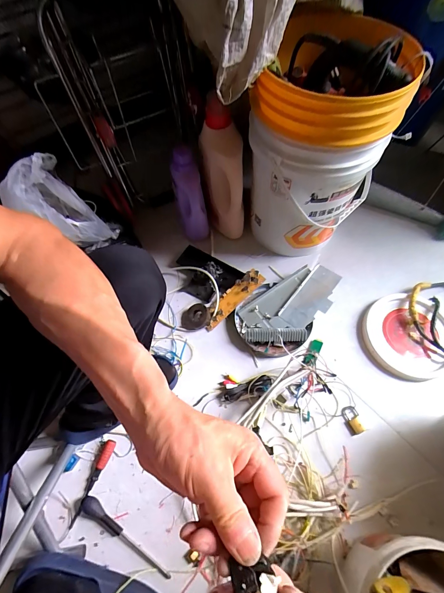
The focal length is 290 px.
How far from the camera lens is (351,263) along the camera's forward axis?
895 millimetres

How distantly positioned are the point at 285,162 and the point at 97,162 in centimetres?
52.4

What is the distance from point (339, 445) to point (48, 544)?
59.8cm

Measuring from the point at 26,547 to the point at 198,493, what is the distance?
2.065ft

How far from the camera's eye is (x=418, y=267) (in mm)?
854

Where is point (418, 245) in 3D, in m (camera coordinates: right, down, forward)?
(0.595, -0.154, 0.891)

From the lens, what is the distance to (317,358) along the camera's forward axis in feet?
2.388

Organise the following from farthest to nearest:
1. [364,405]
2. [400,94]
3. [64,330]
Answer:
1. [364,405]
2. [400,94]
3. [64,330]

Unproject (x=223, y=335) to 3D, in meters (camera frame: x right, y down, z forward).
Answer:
(0.004, 0.103, 0.773)

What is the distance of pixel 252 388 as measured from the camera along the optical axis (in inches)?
27.57

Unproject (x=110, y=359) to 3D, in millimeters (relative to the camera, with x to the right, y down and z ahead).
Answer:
(-99, 55, 261)

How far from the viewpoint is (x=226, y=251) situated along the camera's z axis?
92.2 cm

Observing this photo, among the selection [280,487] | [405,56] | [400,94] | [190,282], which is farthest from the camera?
[190,282]

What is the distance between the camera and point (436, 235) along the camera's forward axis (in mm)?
899

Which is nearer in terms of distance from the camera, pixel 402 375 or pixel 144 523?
pixel 144 523

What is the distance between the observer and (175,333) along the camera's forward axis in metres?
0.779

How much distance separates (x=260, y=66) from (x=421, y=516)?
880 millimetres

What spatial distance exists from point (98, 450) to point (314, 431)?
0.485m

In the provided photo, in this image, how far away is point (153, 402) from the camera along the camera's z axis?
24.2cm

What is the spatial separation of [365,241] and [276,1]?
2.201ft

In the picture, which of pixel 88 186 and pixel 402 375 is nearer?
pixel 402 375

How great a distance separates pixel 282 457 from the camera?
2.097 feet

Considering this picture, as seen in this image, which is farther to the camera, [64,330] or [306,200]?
[306,200]
